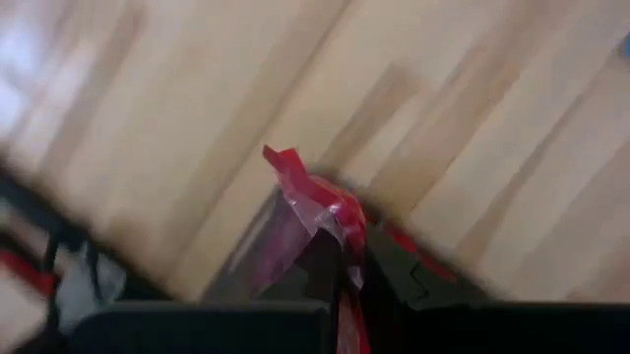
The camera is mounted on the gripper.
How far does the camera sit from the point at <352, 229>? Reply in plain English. It's about 9.5 cm away.
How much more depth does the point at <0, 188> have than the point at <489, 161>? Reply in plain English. 4.4 cm behind.
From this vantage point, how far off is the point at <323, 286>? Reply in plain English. That's 6.4 cm.
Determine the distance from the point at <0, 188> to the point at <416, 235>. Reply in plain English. Somewhere around 38.4 cm.
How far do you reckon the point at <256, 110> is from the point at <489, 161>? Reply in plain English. 19.6 cm
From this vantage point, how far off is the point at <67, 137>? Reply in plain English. Around 29.8 cm.
